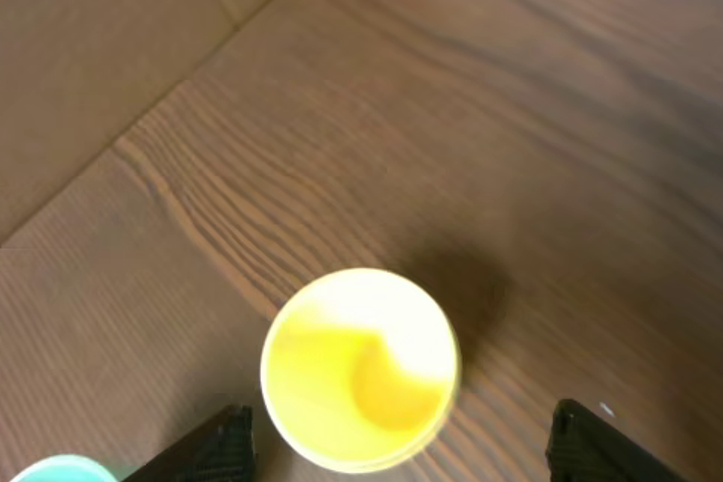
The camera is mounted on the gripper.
**If you swept your eyes down from the top edge of the picture, which of the light blue cup @ 64,481 or the yellow cup @ 362,357 would you come to first?
[a] the light blue cup
[b] the yellow cup**
[b]

**Stitching this image onto the left end of a panorama, would the light blue cup @ 64,481 sit nearer the stitch line than the far edge?
[a] yes
[b] no**
[b]

**Sweeping across the image from its left edge, which of the light blue cup @ 64,481 or the yellow cup @ 362,357 would the gripper draw level with first?
[a] the light blue cup
[b] the yellow cup**
[a]

